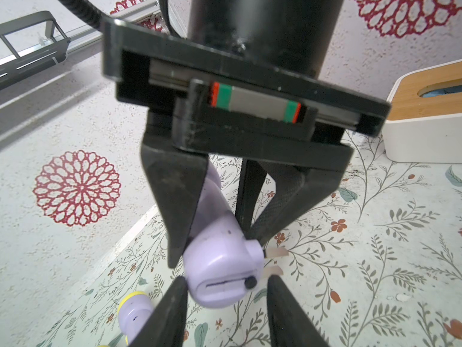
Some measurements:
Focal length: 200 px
Prompt: Distance between end-effector fingertips and the flashlight located at (216,242)? Roughly is fine.
Response: Roughly 21 mm.

